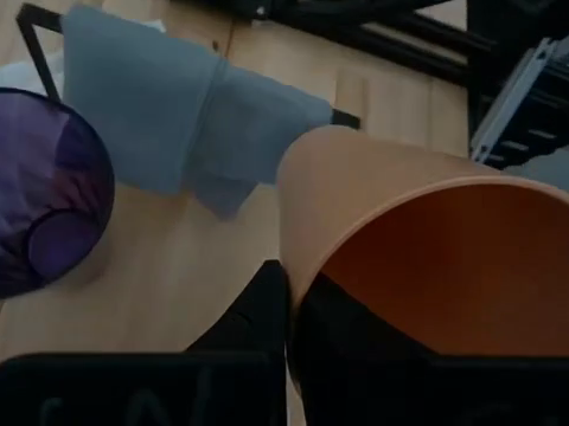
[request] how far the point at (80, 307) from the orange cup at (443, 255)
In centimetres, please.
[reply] Approximately 26.6 cm
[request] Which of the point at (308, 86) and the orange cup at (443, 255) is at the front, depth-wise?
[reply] The orange cup at (443, 255)
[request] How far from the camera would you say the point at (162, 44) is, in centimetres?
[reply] Approximately 20.2 cm
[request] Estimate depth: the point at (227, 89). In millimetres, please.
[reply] Approximately 216 mm
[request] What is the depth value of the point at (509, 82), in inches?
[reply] Approximately 19.4 in
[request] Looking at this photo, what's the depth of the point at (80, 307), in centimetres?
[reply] Approximately 28.7 cm
